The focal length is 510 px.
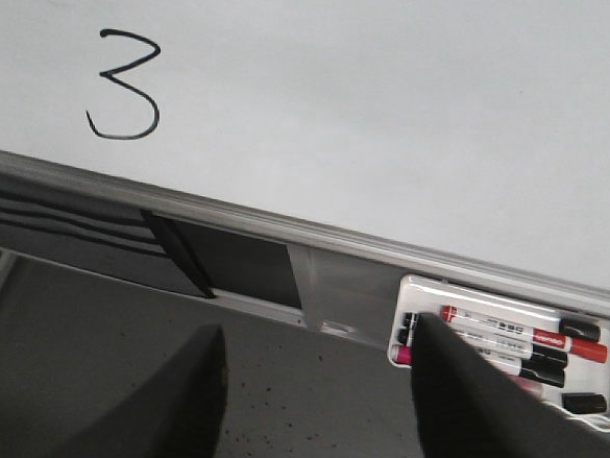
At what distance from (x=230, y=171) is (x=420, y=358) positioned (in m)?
0.260

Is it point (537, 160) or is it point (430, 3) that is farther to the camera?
point (537, 160)

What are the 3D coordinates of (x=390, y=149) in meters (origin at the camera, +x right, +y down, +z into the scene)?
(0.052, -0.048, 0.307)

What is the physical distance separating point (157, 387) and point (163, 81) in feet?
0.896

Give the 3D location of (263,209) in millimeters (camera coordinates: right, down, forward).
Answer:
(-29, -14, 356)

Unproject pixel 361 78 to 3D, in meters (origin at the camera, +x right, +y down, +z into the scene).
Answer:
(0.032, -0.085, 0.288)

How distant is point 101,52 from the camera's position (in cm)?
32.4

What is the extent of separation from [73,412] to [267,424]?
1.394 feet

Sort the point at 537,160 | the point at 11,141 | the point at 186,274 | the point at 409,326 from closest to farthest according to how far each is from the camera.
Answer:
the point at 537,160 < the point at 11,141 < the point at 409,326 < the point at 186,274

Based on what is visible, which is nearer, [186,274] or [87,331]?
[186,274]

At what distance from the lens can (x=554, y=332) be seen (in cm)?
46.2

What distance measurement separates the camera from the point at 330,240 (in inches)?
13.85

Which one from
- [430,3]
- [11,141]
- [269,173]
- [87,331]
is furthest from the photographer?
[87,331]

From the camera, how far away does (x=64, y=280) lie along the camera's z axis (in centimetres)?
125.6

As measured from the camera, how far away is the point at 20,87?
1.162 ft

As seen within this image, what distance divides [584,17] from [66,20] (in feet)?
0.961

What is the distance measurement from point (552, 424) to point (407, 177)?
0.823 ft

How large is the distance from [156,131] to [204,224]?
7.3 centimetres

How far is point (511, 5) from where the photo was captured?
0.248 m

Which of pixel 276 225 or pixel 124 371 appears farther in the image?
pixel 124 371

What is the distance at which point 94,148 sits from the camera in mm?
366

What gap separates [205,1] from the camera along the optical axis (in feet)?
0.944

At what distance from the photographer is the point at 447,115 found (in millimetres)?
287
